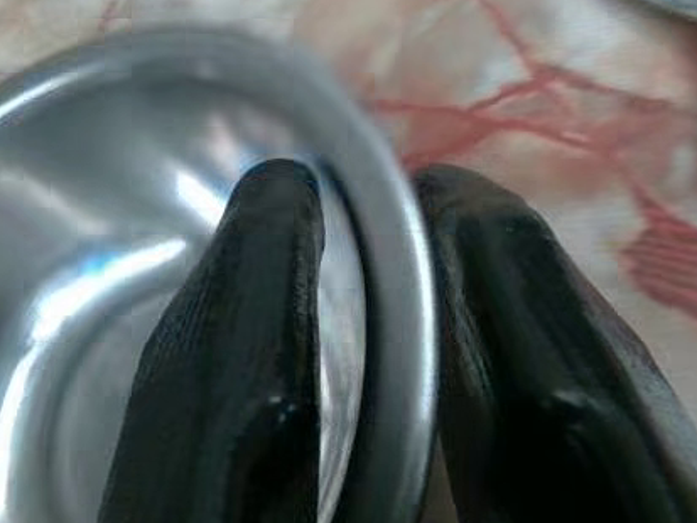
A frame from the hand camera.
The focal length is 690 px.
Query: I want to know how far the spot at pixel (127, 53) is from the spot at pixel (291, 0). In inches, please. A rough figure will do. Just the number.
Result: 2
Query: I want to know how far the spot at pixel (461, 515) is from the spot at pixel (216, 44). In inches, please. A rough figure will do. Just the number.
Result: 4
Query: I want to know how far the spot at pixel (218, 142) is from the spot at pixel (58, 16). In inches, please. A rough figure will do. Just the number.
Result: 4
